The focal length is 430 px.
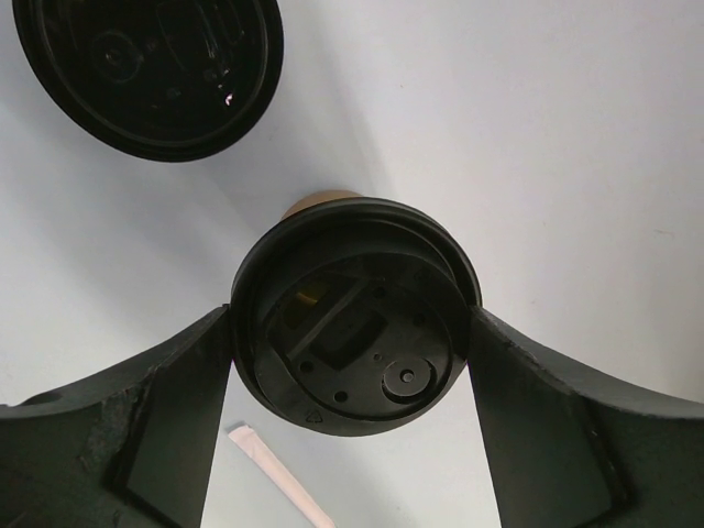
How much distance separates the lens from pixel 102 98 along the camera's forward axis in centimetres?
16.1

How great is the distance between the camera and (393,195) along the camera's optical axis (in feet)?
0.73

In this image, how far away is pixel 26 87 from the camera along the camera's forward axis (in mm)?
184

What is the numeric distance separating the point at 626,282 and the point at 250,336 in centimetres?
23.6

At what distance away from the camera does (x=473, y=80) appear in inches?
8.11

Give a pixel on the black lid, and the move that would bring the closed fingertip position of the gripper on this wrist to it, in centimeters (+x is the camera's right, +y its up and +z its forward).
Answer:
(352, 330), offset (0.1, -0.2, -1.3)

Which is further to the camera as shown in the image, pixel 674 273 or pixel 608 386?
pixel 674 273

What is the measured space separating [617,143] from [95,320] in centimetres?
29.6

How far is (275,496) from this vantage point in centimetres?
29.4

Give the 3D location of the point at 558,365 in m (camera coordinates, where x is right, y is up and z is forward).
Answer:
(0.044, -0.021, 0.093)

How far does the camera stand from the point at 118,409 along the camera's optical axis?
0.245 ft

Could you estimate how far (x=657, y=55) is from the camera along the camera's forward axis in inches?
8.34

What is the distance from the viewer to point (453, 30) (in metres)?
0.20

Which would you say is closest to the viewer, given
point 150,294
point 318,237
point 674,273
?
point 318,237

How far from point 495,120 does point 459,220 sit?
5.4 cm

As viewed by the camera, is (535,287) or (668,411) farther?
(535,287)

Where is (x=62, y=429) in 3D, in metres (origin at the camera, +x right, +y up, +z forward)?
(-0.042, -0.023, 0.061)

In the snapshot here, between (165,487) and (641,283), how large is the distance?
0.922 ft
